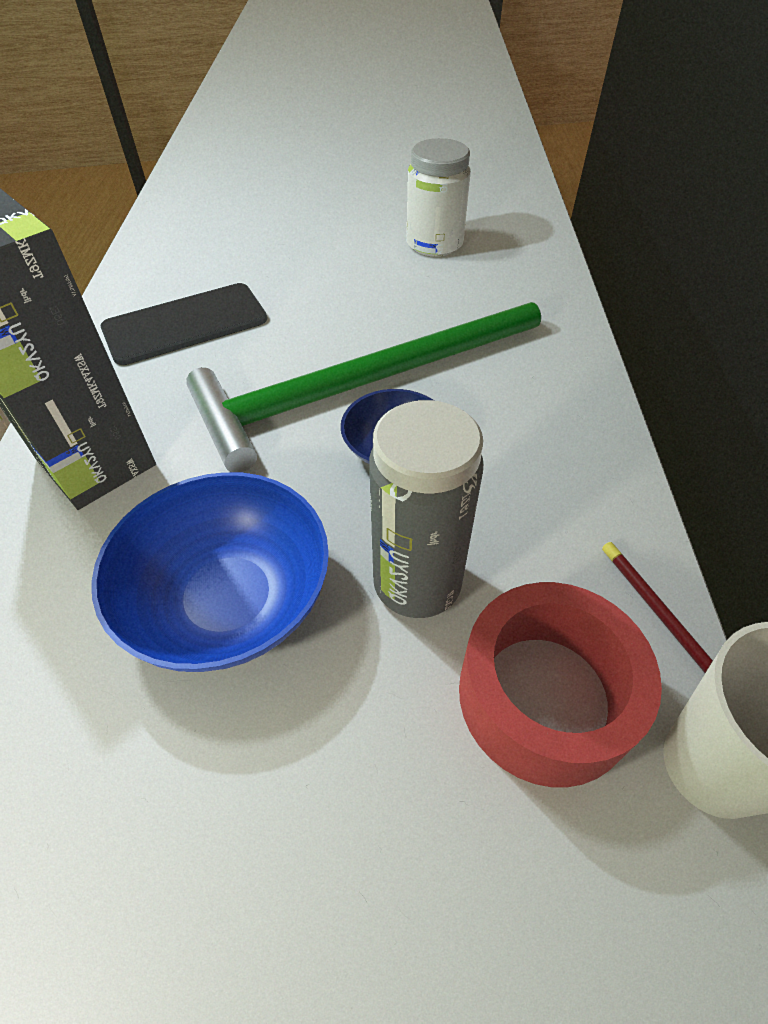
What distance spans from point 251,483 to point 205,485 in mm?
33

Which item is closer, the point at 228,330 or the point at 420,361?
the point at 420,361

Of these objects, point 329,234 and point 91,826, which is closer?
point 91,826

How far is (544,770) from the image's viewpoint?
0.319 m

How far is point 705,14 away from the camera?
41.20 inches

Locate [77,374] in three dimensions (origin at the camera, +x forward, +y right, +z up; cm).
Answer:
(39.9, -20.3, 9.1)

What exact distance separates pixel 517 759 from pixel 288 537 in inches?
8.20

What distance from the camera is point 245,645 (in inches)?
15.14

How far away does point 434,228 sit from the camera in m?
0.660

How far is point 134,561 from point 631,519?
1.184ft

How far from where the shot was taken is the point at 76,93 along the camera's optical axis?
7.999 ft

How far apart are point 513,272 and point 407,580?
453 millimetres

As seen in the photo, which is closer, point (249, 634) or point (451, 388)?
point (249, 634)

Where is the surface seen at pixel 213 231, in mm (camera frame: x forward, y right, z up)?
(730, -207, 340)

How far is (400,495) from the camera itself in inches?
12.11

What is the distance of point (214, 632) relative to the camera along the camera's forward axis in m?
0.396

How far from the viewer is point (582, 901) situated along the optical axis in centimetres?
30.6
